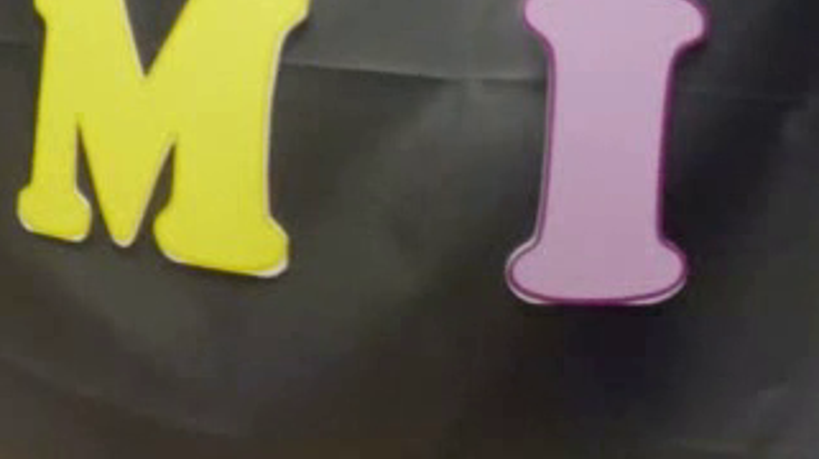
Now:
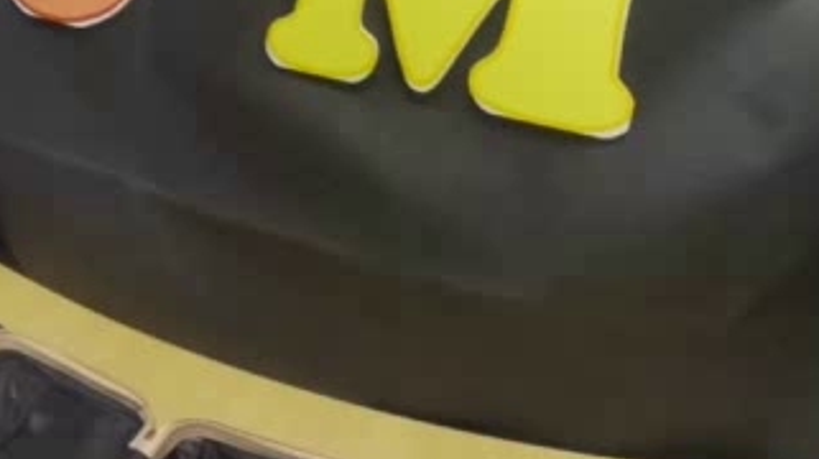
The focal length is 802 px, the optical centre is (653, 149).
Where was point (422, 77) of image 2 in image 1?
[122, 233]
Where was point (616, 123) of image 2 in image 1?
[275, 261]
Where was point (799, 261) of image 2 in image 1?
[486, 380]
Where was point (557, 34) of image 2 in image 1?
[213, 182]
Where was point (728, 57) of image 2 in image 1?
[369, 182]
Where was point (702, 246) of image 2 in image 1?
[394, 371]
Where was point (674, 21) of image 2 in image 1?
[320, 153]
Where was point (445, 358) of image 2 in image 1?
out of view
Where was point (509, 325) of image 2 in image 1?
out of view
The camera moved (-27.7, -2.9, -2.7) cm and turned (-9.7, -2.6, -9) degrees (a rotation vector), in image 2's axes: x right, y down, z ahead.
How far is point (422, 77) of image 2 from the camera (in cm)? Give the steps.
Match in image 1: (122, 233)
Lens distortion: too large to triangulate
Depth ≈ 71.8 cm
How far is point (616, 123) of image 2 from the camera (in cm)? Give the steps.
Match in image 1: (275, 261)
Lens distortion: too large to triangulate
Depth ≈ 72.9 cm
